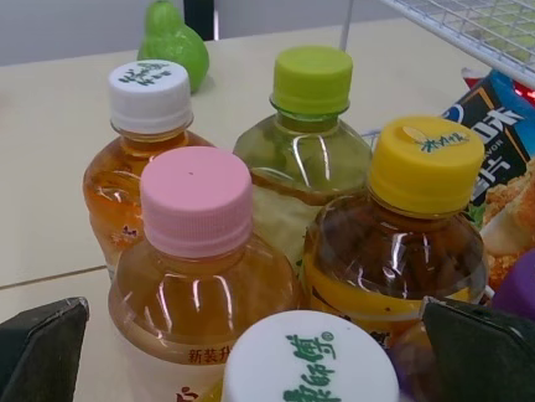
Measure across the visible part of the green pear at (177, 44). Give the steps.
True size ~ 7.3 cm
Edge pixels: (145, 25), (208, 62)
Size in pixels = sqrt((208 - 145)**2 + (62 - 25)**2) = 73 px
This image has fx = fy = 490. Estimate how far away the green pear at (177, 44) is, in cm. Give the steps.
Distance = focal length * true size / size in pixels = 490 * 7.3 / 73 = 49.0 cm
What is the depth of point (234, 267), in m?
0.134
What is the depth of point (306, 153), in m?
0.192
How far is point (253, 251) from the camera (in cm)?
14.1
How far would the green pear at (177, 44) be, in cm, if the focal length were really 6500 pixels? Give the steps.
Distance = focal length * true size / size in pixels = 6500 * 7.3 / 73 = 650.0 cm
